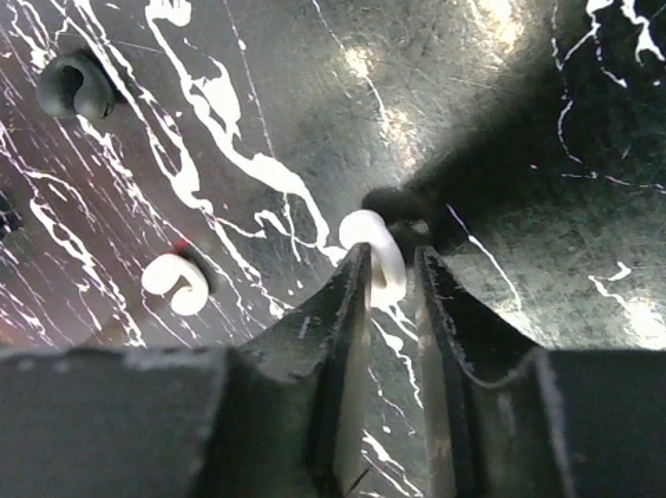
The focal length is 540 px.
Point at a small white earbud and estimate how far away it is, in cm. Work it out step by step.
Location: (363, 224)
Opposite edges: (353, 212), (397, 301)
Apparent size = sqrt((397 - 353)**2 + (301 - 212)**2) = 99 px
Physical size ~ 2.8 cm
Depth = focal length * physical size / apparent size = 540 * 2.8 / 99 = 15.3 cm
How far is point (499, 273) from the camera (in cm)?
14.6
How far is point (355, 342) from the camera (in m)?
0.089
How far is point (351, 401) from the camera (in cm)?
8.4
